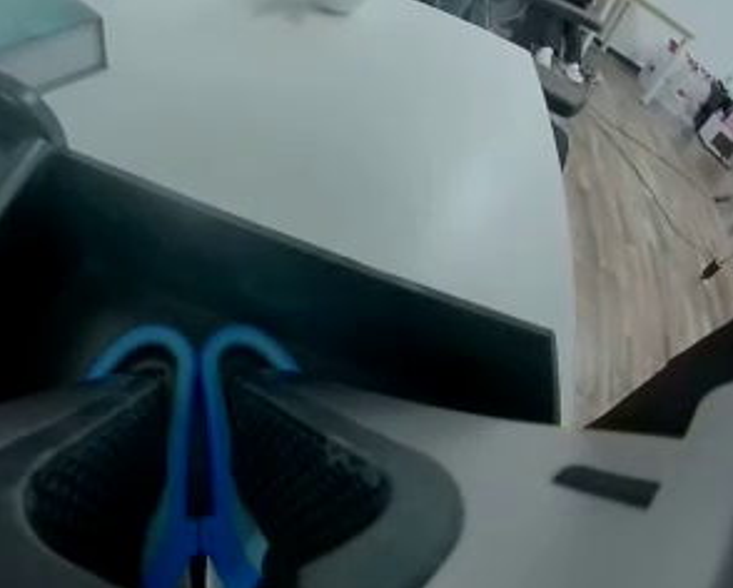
1. depth from camera for the black box near 397,307
Give it in centimeters. Return JSON.
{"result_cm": 10.4}
2. How much further from the camera does point 529,11 appear to be than point 95,38 (centimeters)? Return JSON.
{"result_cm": 179.9}
3. please estimate depth for point 240,237
Give it in centimeters. Return JSON.
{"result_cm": 8.5}
4. Estimate how far from the lens point 352,342 is. Give it in centimeters. Return JSON.
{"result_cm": 12.5}
5. I'd like to know the distance between the black box near 397,307 and point 529,11. Give it in centimeters. Return JSON.
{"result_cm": 261.5}
6. which one closer to camera, point 499,43 or point 58,155? Return JSON.
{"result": "point 58,155"}
7. Given 40 centimeters, is point 282,143 nearer the camera than that? Return JSON.
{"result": true}
